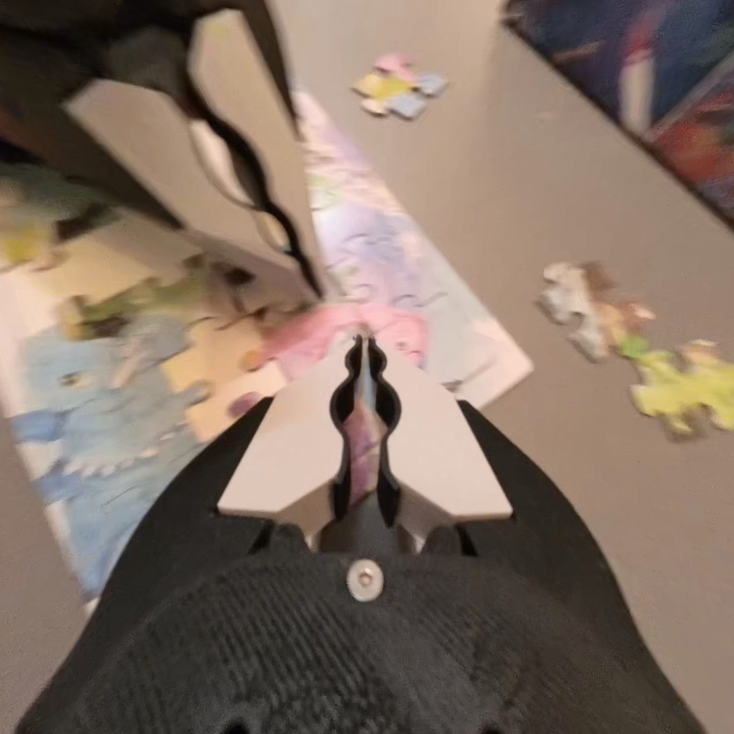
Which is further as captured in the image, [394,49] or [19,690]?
[394,49]

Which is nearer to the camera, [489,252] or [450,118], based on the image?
[489,252]

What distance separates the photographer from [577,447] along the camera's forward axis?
0.15m

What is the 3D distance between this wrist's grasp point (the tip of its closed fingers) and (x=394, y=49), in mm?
224

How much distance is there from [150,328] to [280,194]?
0.307ft

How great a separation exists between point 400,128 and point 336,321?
0.14 metres

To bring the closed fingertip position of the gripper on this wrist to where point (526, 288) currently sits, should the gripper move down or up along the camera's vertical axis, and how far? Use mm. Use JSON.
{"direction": "up", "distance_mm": 30}

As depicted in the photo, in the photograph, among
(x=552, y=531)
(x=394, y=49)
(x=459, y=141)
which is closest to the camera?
(x=552, y=531)

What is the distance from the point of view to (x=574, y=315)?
0.17 meters

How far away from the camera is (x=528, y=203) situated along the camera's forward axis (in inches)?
7.45

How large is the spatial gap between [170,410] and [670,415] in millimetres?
247

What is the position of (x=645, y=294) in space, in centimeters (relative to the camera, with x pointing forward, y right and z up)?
(17.6, 16.0, 4.2)

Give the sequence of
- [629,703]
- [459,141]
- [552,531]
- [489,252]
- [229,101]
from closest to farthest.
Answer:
1. [629,703]
2. [552,531]
3. [229,101]
4. [489,252]
5. [459,141]

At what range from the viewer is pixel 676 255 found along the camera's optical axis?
7.28 inches

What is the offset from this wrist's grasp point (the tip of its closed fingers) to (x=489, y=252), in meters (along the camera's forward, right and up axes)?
(0.026, 0.071, 0.052)

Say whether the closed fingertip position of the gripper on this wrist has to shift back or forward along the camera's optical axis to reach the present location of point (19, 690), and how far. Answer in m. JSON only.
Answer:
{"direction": "back", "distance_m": 0.040}

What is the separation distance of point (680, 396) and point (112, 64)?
279 millimetres

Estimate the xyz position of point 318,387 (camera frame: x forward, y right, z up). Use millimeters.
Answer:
(99, -16, -6)

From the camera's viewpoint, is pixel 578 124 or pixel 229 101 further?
pixel 578 124

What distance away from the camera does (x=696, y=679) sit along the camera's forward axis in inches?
5.01

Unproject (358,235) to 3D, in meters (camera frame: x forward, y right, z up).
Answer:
(0.176, -0.005, 0.075)

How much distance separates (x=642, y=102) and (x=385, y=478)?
28.9 centimetres

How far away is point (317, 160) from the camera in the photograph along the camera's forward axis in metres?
0.19

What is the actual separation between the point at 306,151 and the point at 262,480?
0.658 feet

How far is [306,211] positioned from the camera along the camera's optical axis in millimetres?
134

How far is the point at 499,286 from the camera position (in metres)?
0.17

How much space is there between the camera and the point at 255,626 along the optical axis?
0.04m
